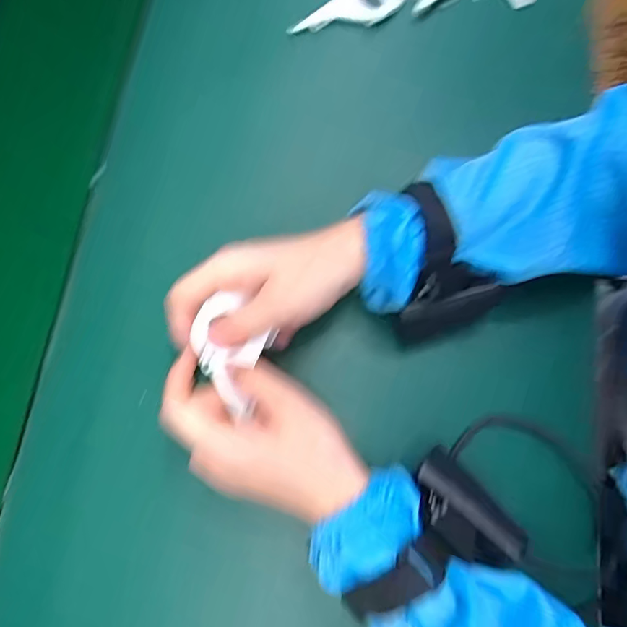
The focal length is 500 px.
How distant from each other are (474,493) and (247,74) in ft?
1.678

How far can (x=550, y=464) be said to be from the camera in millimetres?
337

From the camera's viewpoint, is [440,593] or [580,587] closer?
[440,593]

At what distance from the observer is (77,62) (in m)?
0.603

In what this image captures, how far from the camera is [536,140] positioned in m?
0.331

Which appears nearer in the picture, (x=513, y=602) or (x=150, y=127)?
(x=513, y=602)

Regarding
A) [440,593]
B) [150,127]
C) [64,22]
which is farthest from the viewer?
[150,127]

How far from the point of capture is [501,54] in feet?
2.304

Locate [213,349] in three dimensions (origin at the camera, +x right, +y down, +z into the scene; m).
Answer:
(-0.063, 0.022, 0.307)

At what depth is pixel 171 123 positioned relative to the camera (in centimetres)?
66.3

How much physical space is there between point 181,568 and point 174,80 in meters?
0.672

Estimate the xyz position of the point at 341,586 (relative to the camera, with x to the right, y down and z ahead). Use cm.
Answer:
(1.5, 14.9, 26.9)

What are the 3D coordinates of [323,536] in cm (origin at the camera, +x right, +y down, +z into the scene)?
(0.5, 12.5, 27.7)

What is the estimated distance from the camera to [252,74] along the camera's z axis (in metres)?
0.582

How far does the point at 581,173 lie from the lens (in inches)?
12.50

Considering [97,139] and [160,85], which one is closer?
[160,85]

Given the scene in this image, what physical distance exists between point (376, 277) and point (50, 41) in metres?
0.538

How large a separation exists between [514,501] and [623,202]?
7.95 inches

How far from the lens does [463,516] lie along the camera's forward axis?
280 mm

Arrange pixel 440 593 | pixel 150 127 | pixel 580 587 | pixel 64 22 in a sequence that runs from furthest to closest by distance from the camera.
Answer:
pixel 150 127 → pixel 64 22 → pixel 580 587 → pixel 440 593

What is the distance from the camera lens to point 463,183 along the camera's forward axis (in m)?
0.328

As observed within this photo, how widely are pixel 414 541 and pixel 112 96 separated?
0.634 meters

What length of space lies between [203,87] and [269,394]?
474 mm
